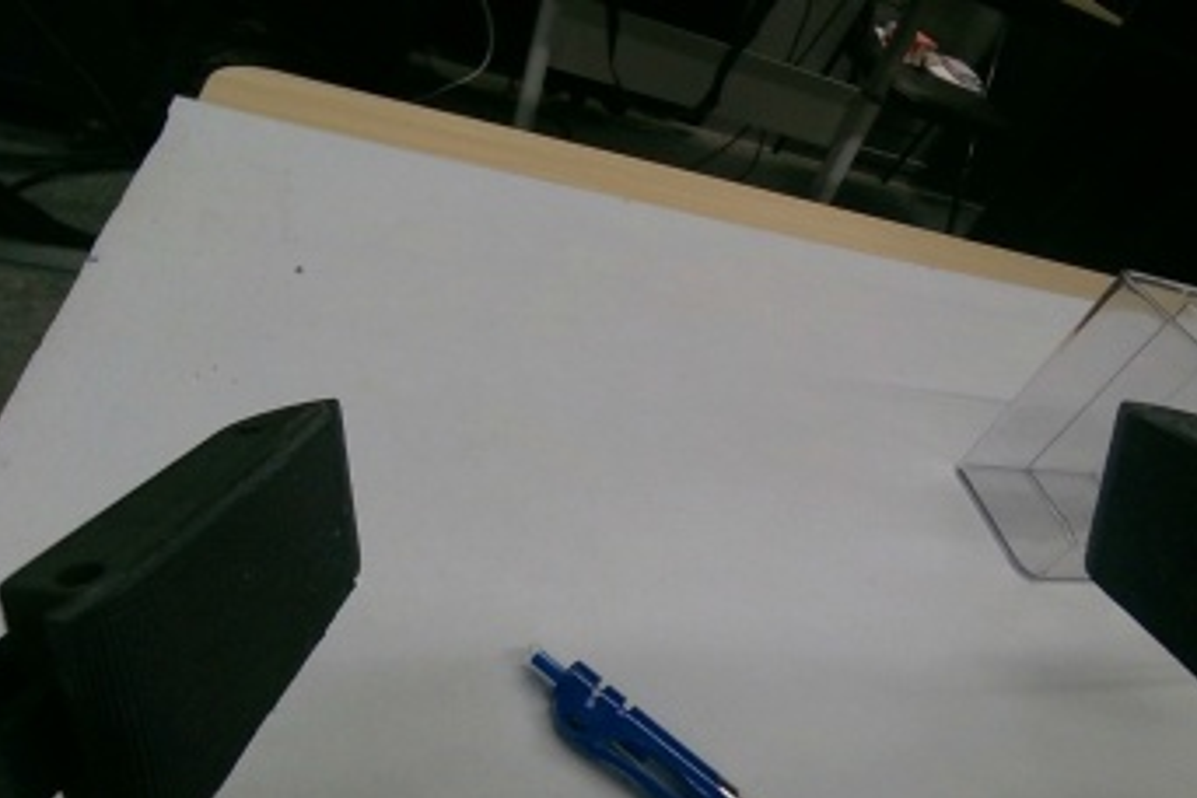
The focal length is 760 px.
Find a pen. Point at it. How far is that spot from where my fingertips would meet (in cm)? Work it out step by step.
Where the fingertips would meet: pixel (740, 434), depth ≈ 11.2 cm
Pen: pixel (603, 726), depth ≈ 18.1 cm
Forward = object depth - fingertip depth = 18.1 - 11.2 = 6.9 cm
Right of the fingertips ≈ -2.6 cm
Down from the fingertips ≈ 7.1 cm
Total distance = sqrt(forward^2 + right^2 + down^2) = sqrt(6.9^2 + (-2.6)^2 + 7.1^2) = 10.2 cm
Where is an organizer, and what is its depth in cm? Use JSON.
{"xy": [1174, 344], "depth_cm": 23.8}
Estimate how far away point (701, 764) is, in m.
0.181
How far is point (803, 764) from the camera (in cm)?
20.1
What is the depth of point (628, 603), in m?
0.219
